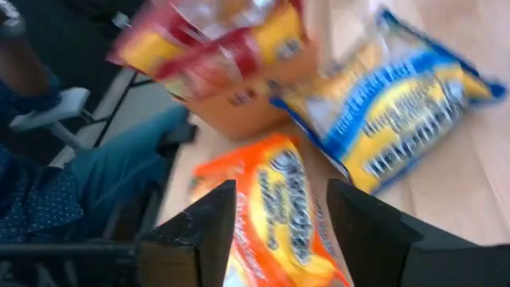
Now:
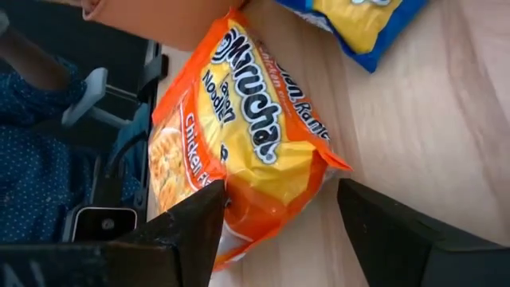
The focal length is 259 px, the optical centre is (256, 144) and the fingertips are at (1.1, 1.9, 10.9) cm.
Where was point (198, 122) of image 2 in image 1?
[248, 204]
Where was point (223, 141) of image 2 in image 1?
[276, 236]
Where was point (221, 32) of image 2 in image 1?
[279, 146]
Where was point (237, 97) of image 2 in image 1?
[290, 208]
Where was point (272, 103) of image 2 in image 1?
[310, 222]
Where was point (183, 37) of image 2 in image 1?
[232, 129]
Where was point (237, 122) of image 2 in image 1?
[287, 226]
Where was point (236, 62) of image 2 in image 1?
[292, 180]
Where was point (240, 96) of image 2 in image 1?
[292, 208]
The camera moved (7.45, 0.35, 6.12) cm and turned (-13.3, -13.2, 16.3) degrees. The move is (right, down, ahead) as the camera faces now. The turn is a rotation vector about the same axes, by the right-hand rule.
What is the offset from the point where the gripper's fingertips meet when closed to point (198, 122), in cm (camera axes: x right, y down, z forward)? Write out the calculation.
In image 1: (248, 204)
Lens distortion: small
Corrected for the turn = (248, 204) rotated by (13.3, 13.2, -16.3) degrees = (316, 135)
Shift in x = 316 - 198 = 118 px
Pixels from centre = 316 - 256 = 60 px
Depth = (focal length * move right - pixels from centre * move ahead) / shift = (259 * 7.45 - 60 * 6.12) / 118 = (1929.55 - 367.2) / 118 = 1562.35 / 118 = 13.2 cm
Right of the camera = (x - centre x) * depth / focal length = (198 - 256) * 13.2 / 259 = -3.0 cm
Down from the camera = (y - centre y) * depth / focal length = (122 - 144) * 13.2 / 259 = -1.1 cm
From the fingertips = (right, down, depth) - fingertips = (-3.0, -1.1, 13.2) - (1.1, 1.9, 10.9) = (-4.1, -3.0, 2.3) cm
Is that point where the fingertips would close? no
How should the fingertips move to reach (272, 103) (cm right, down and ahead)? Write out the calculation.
In image 1: (310, 222)
Lens distortion: small
Corrected for the turn = (310, 222) rotated by (13.3, 13.2, -16.3) degrees = (386, 136)
Shift in x = 386 - 272 = 114 px
Pixels from centre = 386 - 256 = 130 px
Depth = (focal length * move right - pixels from centre * move ahead) / shift = (259 * 7.45 - 130 * 6.12) / 114 = (1929.55 - 795.6) / 114 = 1133.95 / 114 = 9.9 cm
Right of the camera = (x - centre x) * depth / focal length = (272 - 256) * 9.9 / 259 = 0.6 cm
Down from the camera = (y - centre y) * depth / focal length = (103 - 144) * 9.9 / 259 = -1.6 cm
From the fingertips = (right, down, depth) - fingertips = (0.6, -1.6, 9.9) - (1.1, 1.9, 10.9) = (-0.5, -3.5, -1.0) cm
Is that point where the fingertips would close? no
